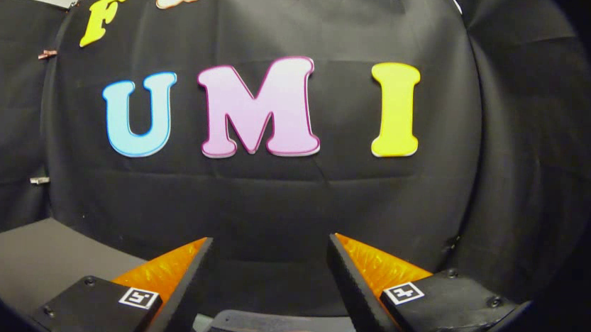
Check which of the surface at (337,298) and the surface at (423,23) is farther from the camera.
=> The surface at (337,298).
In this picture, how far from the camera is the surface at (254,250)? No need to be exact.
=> 71 cm.
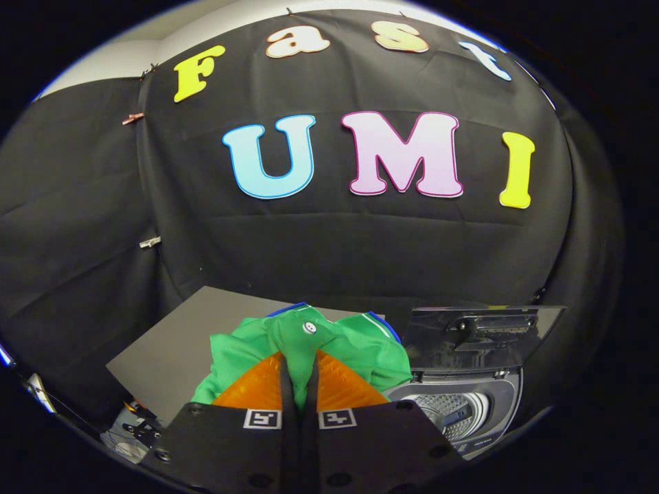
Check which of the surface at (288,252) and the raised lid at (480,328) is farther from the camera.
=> The surface at (288,252).
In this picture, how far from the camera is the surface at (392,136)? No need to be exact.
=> 57 cm.
